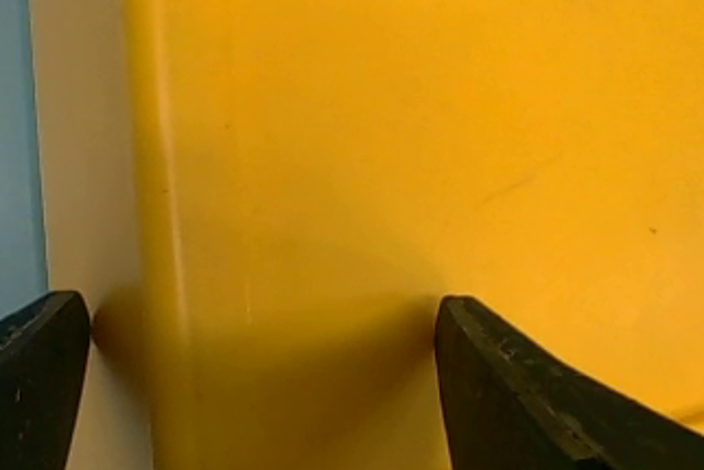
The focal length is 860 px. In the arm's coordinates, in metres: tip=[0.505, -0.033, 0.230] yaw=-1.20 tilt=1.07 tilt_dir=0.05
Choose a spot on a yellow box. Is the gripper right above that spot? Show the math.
Yellow box: at (414, 16)
Where the gripper would land: (258, 312)
Offset right in the image ≈ 0.020 m
Offset up in the image ≈ 0.050 m
Image right, in the arm's axes = (cos(yaw), sin(yaw)) = (cos(-1.20), sin(-1.20)) = (0.362, -0.932)
Image up, in the arm's axes = (-sin(yaw), cos(yaw)) = (0.932, 0.362)
Move = offset right × image right + offset up × image up = 0.020 × (0.362, -0.932) + 0.050 × (0.932, 0.362) = (0.054, -0.001) m
New position = tip + move = (0.505, -0.033) + (0.054, -0.001) = (0.559, -0.034) m
Length of the move = √(0.054² + (-0.001)²) = 0.054 m
Lined up (within 0.02 m)? 0.054 ≥ 0.02, so no
